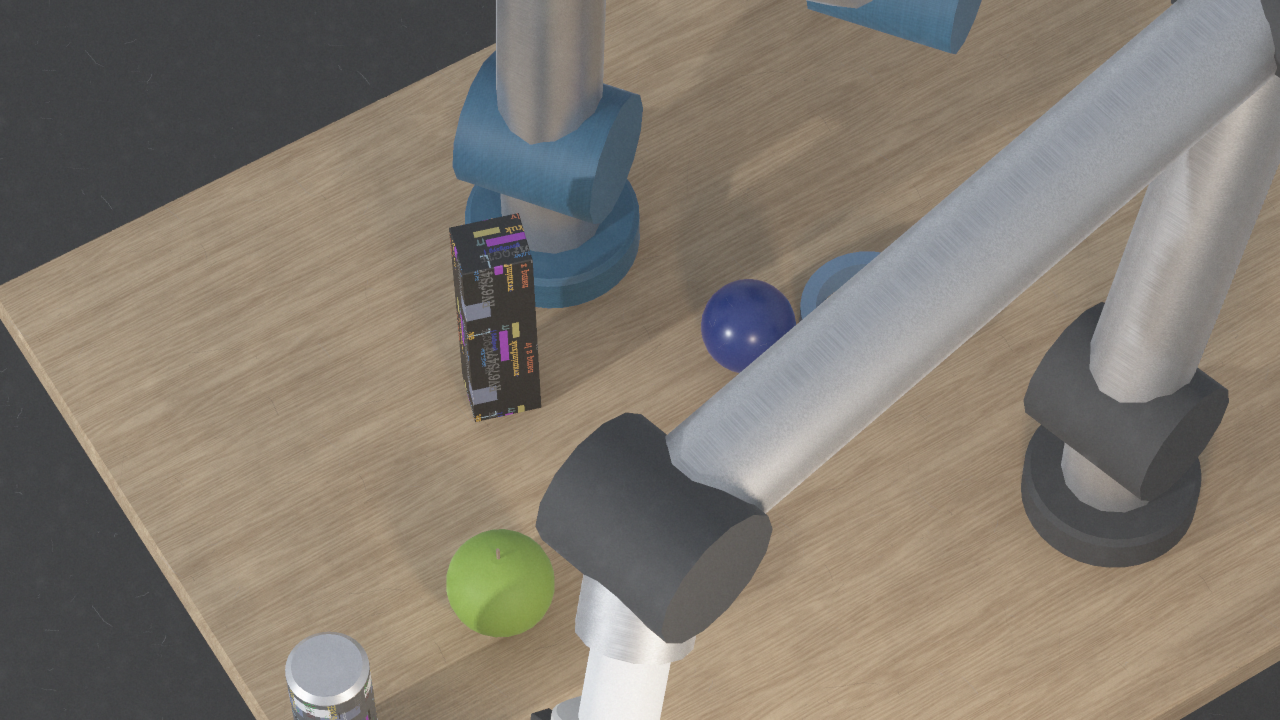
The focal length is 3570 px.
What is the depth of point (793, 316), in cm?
249.9
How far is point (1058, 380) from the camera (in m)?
2.345
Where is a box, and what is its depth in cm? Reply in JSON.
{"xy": [496, 316], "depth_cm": 240.5}
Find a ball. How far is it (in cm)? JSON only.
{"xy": [744, 322], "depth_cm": 247.5}
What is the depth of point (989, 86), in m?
2.667
